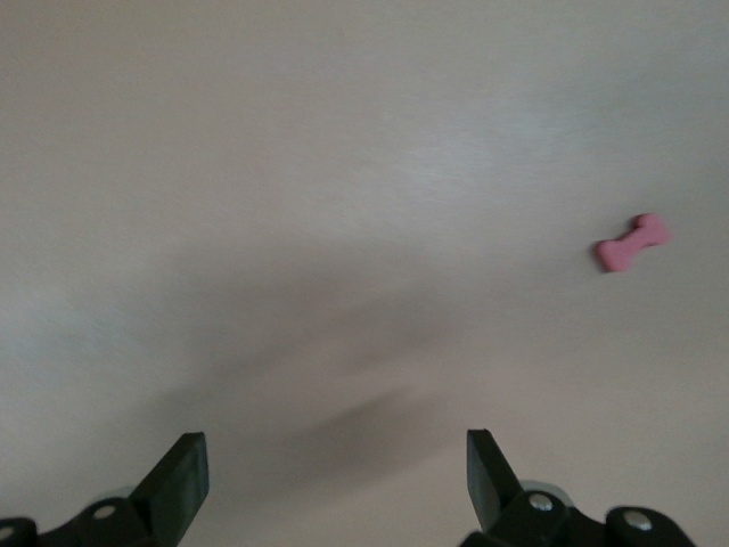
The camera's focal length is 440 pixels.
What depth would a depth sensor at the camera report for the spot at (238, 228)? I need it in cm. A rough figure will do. 21 cm.
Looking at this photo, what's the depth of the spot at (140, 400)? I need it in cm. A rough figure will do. 22 cm.
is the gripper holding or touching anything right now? no, nothing
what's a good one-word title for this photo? reaching
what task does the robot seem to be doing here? probably picking up a small object
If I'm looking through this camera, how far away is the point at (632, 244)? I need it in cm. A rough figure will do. 22 cm.
